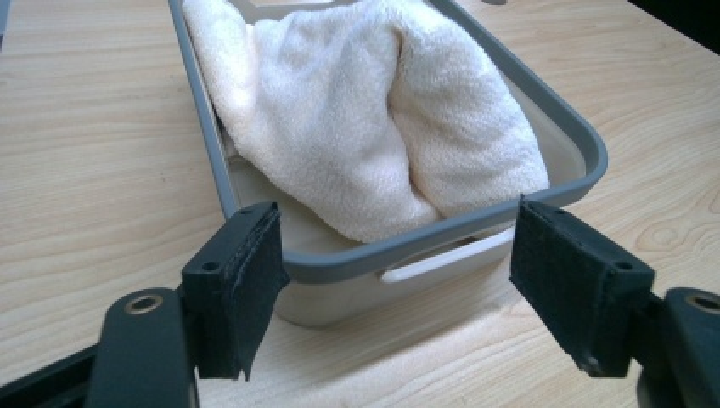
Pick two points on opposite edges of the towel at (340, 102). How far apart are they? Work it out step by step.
Real span: about 14.9 cm
Edge pixels: (232, 136), (488, 56)
Apparent span = sqrt((488 - 232)^2 + (136 - 56)^2) = 268 px
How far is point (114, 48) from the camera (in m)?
0.325
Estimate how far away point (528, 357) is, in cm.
20.7
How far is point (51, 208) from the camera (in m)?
0.222
